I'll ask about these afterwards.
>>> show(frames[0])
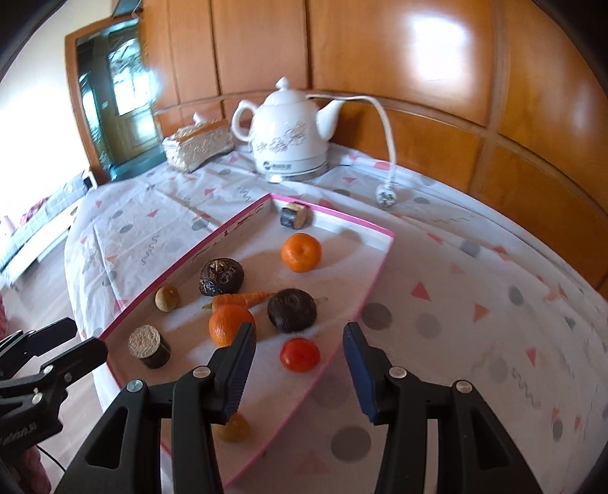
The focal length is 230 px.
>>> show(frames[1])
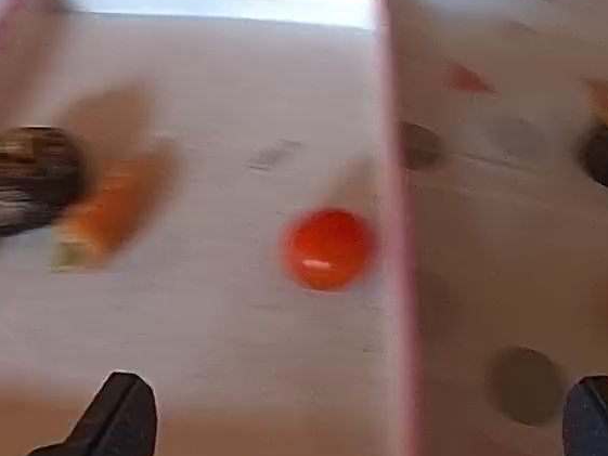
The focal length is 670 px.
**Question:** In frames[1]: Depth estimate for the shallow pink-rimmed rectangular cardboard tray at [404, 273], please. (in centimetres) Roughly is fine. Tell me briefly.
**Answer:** Depth: 20 cm.

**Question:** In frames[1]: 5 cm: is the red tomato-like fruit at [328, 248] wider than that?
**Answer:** No

